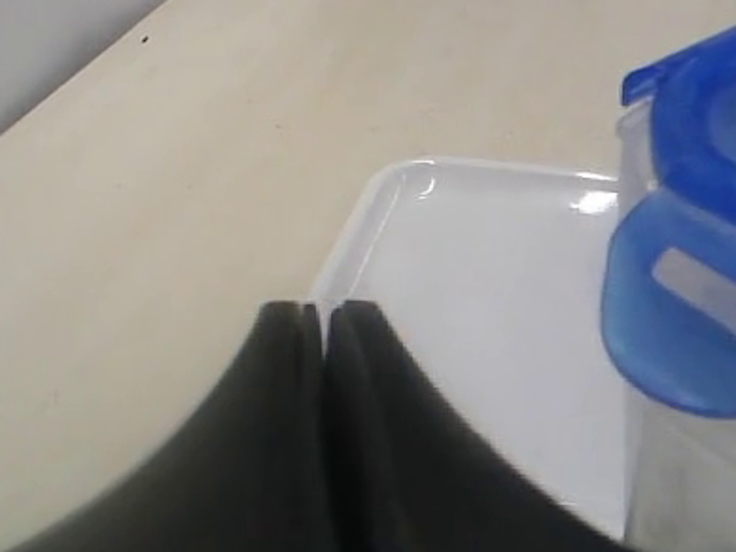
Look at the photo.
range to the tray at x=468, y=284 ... 39.0 centimetres
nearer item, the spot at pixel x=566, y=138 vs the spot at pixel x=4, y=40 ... the spot at pixel x=566, y=138
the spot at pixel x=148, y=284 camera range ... 41.4 centimetres
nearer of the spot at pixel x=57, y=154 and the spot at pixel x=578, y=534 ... the spot at pixel x=578, y=534
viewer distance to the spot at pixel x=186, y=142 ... 50.8 centimetres
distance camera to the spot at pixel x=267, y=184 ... 46.8 centimetres
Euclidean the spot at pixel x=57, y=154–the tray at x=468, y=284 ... 25.8 centimetres
